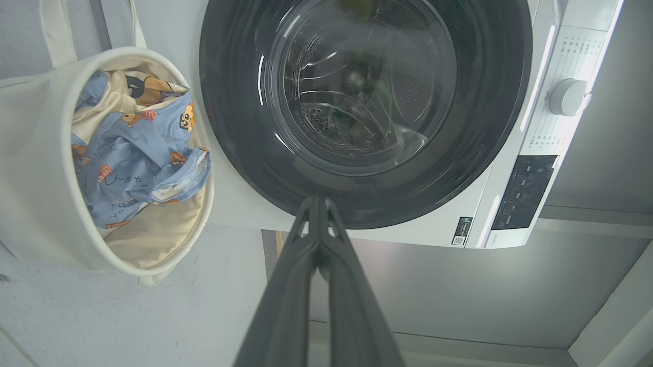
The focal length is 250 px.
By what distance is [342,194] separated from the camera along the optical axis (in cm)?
44.5

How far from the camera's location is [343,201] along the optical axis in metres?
0.445

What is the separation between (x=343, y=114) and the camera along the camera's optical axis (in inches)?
17.22

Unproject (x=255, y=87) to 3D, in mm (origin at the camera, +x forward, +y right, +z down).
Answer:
(400, -112, -144)

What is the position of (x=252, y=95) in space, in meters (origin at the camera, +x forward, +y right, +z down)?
(0.402, -0.117, -0.133)

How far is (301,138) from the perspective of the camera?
45.9 centimetres

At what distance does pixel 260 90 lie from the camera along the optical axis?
0.407 m

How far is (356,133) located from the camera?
1.455ft

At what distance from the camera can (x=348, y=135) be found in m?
0.448

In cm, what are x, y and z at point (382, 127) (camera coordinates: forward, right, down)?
(42.7, 9.7, -8.5)

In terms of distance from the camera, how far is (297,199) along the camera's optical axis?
45.2 cm

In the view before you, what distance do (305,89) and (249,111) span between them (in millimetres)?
102

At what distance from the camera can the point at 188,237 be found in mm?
404

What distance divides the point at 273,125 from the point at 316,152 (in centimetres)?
9.1
